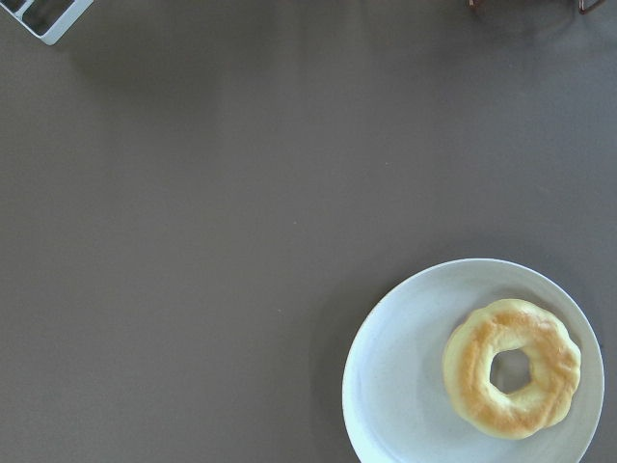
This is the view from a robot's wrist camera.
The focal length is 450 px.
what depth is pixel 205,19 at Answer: Approx. 0.349 metres
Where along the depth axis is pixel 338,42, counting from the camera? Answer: Approx. 0.353 metres
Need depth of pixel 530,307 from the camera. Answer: Approx. 0.349 metres
